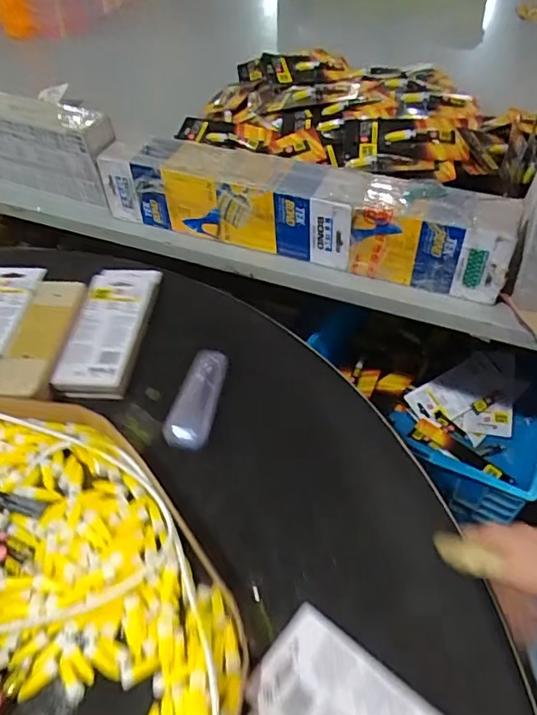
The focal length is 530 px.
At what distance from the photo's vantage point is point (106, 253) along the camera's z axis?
2.491ft

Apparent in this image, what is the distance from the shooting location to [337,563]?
1.428 ft

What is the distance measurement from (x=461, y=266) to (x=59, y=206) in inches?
23.83

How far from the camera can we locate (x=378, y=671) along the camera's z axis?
0.365 meters

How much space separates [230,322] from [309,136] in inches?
13.63

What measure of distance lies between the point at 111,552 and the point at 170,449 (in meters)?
0.104

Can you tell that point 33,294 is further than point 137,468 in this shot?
Yes

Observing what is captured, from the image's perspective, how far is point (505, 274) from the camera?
1.862 feet

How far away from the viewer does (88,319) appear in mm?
600

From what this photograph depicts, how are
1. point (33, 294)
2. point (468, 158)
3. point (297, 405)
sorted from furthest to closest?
point (468, 158) > point (33, 294) > point (297, 405)

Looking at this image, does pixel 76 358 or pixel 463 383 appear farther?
pixel 463 383

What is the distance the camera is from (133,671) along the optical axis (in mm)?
380

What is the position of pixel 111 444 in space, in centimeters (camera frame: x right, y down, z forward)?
(-14.4, 8.0, 49.2)

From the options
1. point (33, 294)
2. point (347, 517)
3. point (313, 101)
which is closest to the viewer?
point (347, 517)

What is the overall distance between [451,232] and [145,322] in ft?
1.134

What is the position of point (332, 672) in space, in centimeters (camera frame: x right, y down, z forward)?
(4.4, 21.7, 36.7)

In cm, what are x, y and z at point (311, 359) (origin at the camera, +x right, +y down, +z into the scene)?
(4.6, 0.2, 57.3)

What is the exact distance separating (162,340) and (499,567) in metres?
0.385

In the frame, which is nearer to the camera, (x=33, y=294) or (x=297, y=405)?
(x=297, y=405)

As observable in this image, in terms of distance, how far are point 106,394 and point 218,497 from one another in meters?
0.170

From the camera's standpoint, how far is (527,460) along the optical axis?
0.793 meters

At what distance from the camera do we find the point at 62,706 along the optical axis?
0.373 meters

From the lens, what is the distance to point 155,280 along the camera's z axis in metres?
0.646
